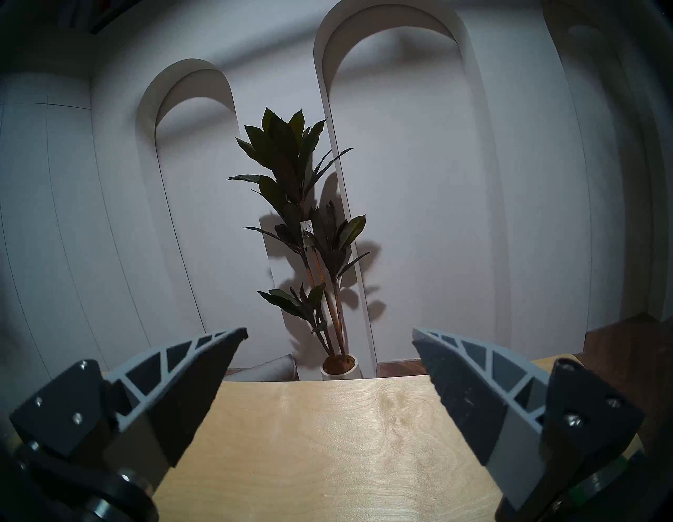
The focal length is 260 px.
> Distance of the worktop at pixel column 329, row 437 from the lens?
A. 0.17 metres
B. 0.08 metres
C. 0.76 metres
D. 0.35 metres
D.
> Can you tell how far the point at column 450, row 51 is from the camera?
A. 2.21 metres
B. 1.22 metres
B.
> Tell me the distance between the point at column 270, row 104 and the worktop at pixel column 329, row 437.
A. 2.79 metres
B. 9.85 metres
C. 5.24 metres
D. 1.48 metres
D.
> Which is nearer to us in this shot, the point at column 372, row 304 or the point at column 519, row 258?
A. the point at column 372, row 304
B. the point at column 519, row 258
B.
> Find the depth of the point at column 270, row 104.
A. 1.30 metres
B. 6.15 metres
C. 2.83 metres
A.
> Out of the point at column 281, row 375 and the point at column 276, row 451, which one is the farther away?
A. the point at column 276, row 451
B. the point at column 281, row 375
B.
> Does the point at column 204, row 135 sit beyond the 0.66 metres mark from the camera?
A. No
B. Yes
B.
